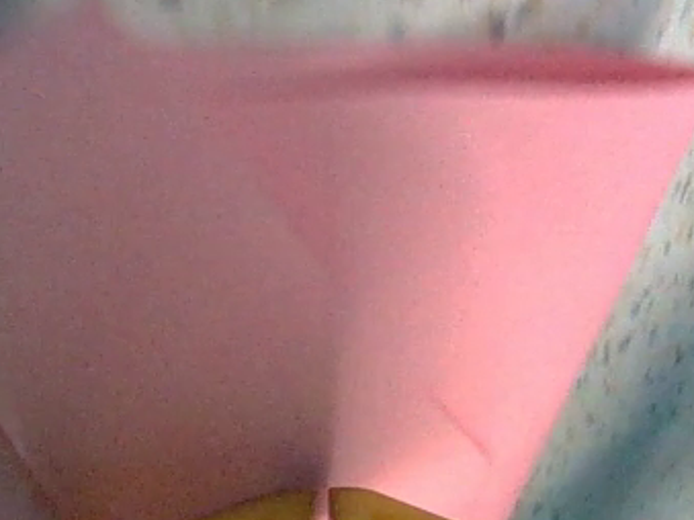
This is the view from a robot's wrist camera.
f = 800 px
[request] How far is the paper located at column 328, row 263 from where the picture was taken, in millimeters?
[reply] The depth of the paper located at column 328, row 263 is 75mm.
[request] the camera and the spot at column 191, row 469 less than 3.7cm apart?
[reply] No.
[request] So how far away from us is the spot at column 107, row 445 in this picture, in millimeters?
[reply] From the viewpoint of this photo, the spot at column 107, row 445 is 68mm away.
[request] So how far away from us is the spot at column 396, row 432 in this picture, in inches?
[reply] The spot at column 396, row 432 appears at a camera distance of 3.9in.
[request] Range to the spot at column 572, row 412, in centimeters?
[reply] Looking through the camera, the spot at column 572, row 412 is about 13.5cm away.
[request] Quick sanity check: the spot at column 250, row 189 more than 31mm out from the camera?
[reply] Yes.
